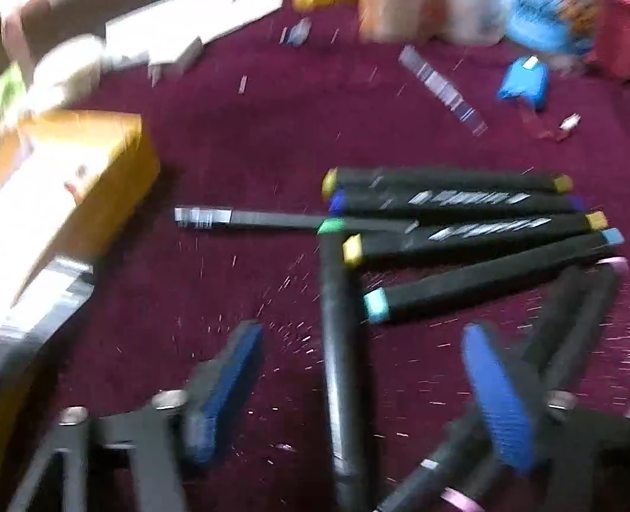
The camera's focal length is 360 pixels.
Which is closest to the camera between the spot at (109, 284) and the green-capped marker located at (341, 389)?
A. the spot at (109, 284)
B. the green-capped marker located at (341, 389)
B. the green-capped marker located at (341, 389)
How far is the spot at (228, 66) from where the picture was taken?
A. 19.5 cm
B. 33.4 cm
B. 33.4 cm
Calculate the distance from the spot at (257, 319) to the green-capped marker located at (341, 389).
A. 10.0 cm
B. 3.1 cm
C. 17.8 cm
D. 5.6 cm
D. 5.6 cm
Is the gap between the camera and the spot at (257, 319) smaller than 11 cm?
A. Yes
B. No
B. No
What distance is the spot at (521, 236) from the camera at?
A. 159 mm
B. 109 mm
A. 159 mm
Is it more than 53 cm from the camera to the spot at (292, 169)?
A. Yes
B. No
B. No
